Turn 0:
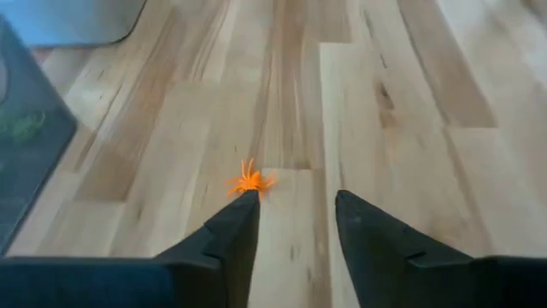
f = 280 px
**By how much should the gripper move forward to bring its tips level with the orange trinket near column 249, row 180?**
3.0 inches

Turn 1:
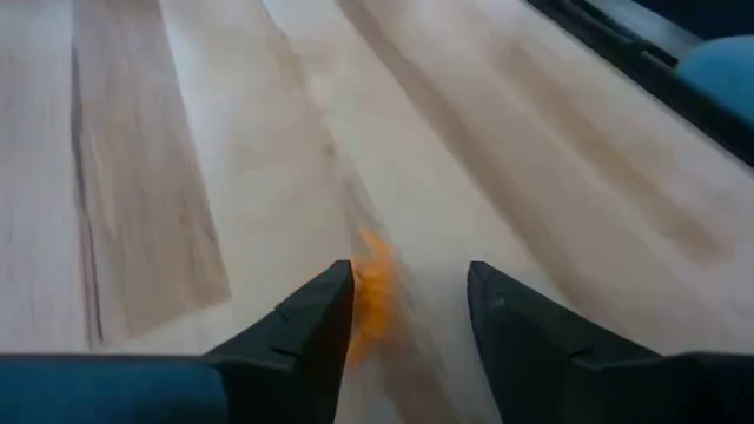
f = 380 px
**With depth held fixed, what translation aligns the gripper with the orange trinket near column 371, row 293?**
left 0.5 inches; down 0.2 inches

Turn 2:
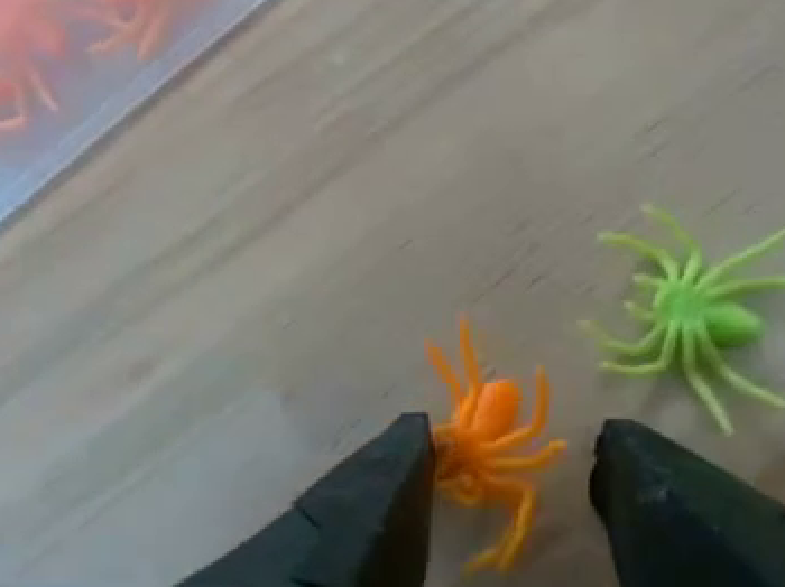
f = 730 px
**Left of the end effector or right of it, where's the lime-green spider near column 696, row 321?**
right

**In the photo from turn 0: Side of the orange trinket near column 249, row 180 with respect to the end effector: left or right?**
left

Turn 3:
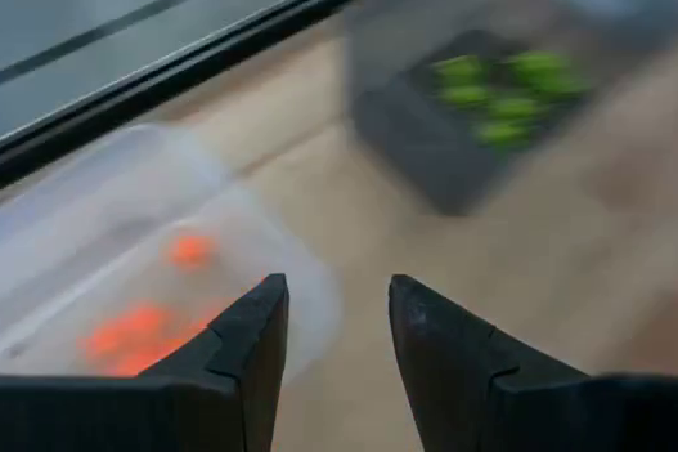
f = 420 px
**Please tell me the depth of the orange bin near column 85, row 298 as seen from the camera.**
9.9 inches

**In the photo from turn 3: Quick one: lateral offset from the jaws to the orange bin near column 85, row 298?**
left 5.6 inches

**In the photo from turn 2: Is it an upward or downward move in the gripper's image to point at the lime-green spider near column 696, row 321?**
up

